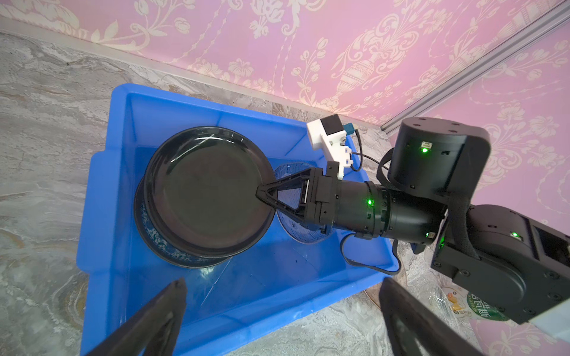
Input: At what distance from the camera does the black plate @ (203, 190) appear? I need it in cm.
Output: Its depth is about 24.5 cm.
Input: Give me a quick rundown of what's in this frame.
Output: A black robot arm grips the edge of a dark round plate in a blue plastic tub, with a marbled surface around it and pink floral wallpaper behind.
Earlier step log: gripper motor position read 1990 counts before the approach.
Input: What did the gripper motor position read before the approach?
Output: 1990 counts
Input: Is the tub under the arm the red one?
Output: No, the tub is blue.
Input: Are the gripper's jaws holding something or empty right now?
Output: They're closed on the rim of a dark plate.
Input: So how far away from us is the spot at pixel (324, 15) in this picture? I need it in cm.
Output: Approximately 36.1 cm.
